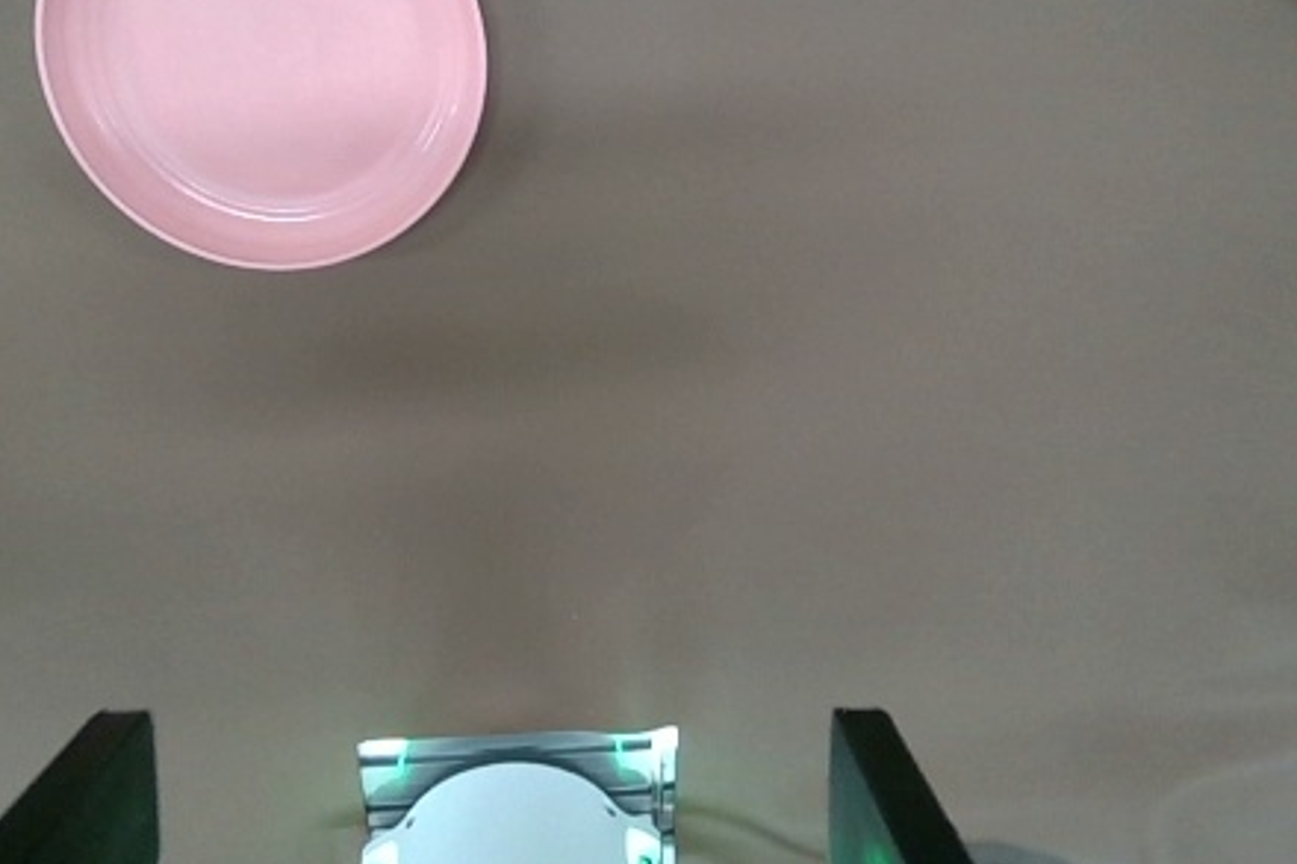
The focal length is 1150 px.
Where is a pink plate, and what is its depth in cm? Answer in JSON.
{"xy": [263, 48], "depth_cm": 52.8}
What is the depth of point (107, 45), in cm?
51.9
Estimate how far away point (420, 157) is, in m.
0.541
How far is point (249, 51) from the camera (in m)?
0.528
